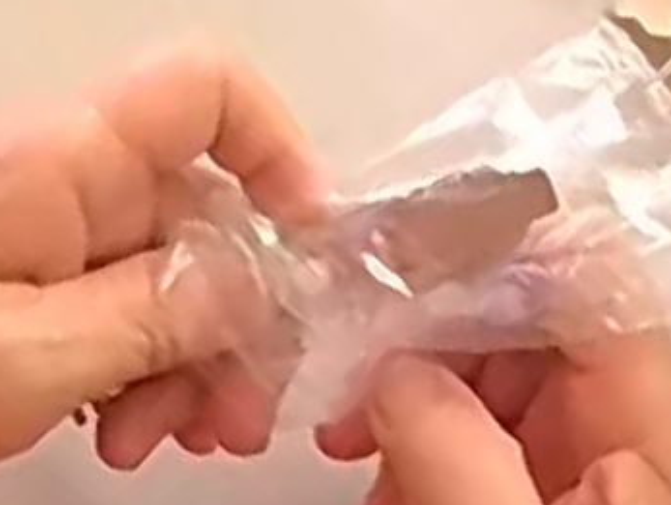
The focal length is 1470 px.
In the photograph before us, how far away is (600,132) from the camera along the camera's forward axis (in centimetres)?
31.0

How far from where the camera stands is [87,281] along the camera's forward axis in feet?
1.019

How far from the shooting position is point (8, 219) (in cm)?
29.3

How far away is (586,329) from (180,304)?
0.280 ft

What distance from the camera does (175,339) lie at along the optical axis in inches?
12.23

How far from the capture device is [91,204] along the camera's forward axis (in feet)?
0.987

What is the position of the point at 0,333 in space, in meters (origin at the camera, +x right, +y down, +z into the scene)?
(-0.064, 0.016, 0.287)

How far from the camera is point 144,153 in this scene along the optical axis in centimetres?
30.2

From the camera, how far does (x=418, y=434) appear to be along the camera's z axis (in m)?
0.306

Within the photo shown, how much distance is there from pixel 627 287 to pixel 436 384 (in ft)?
0.157

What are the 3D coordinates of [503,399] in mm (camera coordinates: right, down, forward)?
(40, 35, 350)

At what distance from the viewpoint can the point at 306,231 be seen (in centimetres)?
31.9

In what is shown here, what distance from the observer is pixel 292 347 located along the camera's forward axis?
12.98 inches

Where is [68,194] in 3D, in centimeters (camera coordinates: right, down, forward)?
(-5.3, -1.2, 29.7)
